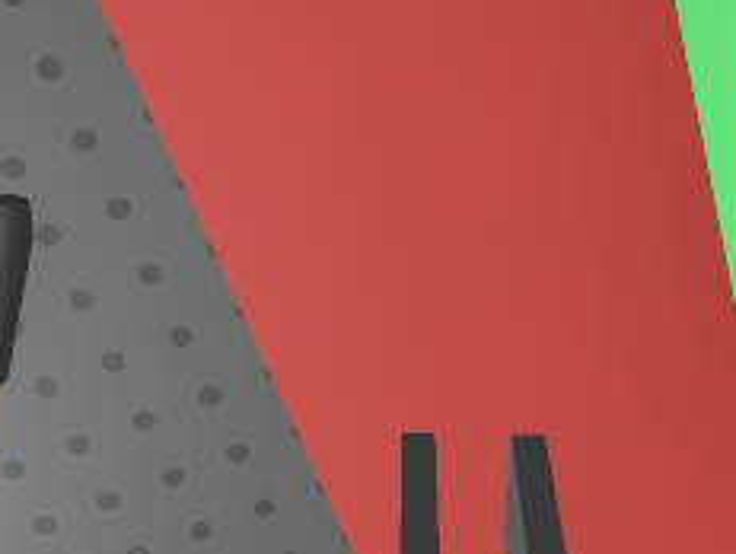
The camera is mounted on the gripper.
The spot at pixel x=160, y=453 is it farther from camera than the spot at pixel x=294, y=71?

yes

the depth at the spot at pixel x=543, y=192?

around 8.4 in

Estimate the camera's range to the spot at pixel x=473, y=211.

around 8.4 in

Checking: how far is the spot at pixel x=473, y=211 from the spot at pixel x=543, y=192?

around 0.6 in

Estimate the distance between the camera and the spot at pixel x=661, y=68.

around 8.1 in

